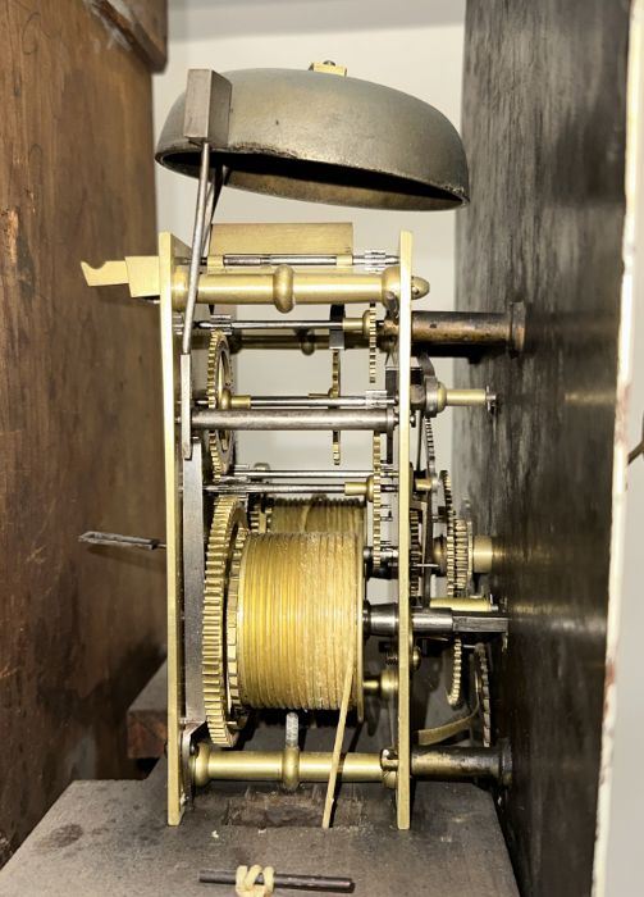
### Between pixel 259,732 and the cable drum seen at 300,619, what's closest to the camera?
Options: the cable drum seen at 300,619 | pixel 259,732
the cable drum seen at 300,619

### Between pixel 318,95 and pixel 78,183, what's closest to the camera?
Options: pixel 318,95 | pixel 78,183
pixel 318,95

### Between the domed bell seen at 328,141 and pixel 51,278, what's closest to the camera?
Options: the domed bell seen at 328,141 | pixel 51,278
the domed bell seen at 328,141

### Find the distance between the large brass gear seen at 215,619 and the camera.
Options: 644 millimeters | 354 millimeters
354 millimeters

